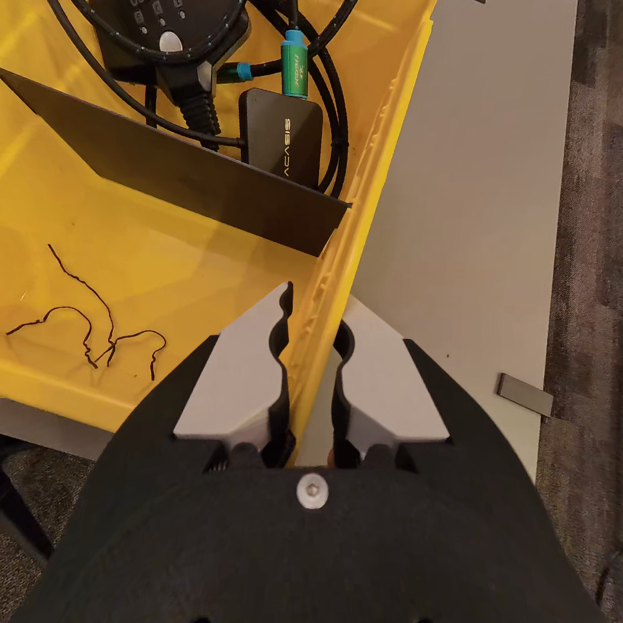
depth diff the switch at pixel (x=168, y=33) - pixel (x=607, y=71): -48 inches
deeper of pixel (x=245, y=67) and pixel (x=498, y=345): Pixel (x=498, y=345)
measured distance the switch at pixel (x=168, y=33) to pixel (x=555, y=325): 54 inches
